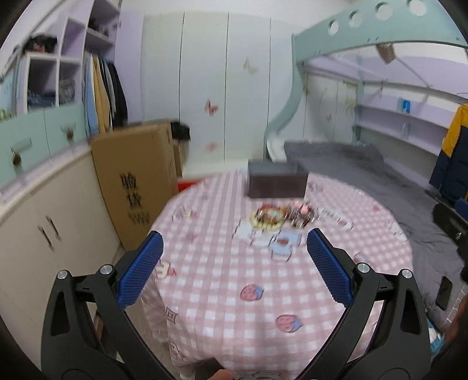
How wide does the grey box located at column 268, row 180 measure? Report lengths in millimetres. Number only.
142
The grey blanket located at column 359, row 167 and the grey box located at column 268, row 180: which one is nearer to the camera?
grey box
